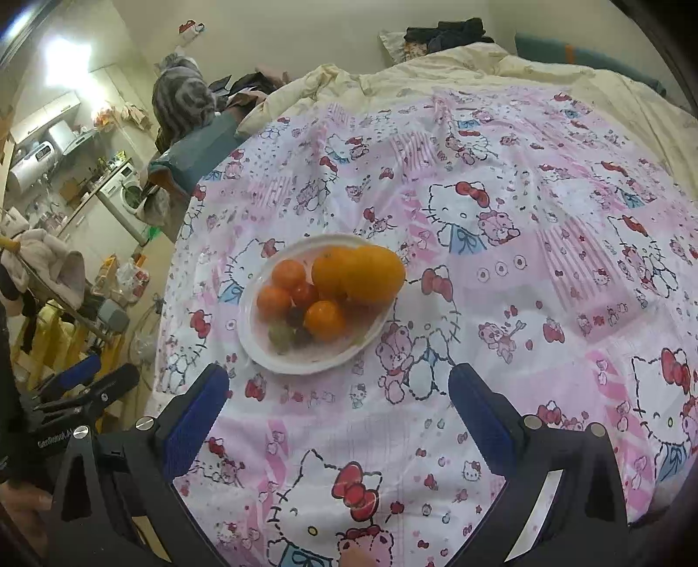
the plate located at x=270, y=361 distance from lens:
27 centimeters.
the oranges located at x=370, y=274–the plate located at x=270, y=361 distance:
14 centimeters.
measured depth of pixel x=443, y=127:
41 centimeters.
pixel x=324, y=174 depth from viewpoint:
44 centimeters.
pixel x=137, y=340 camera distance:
118 centimeters.
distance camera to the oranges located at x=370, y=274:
24 centimeters.
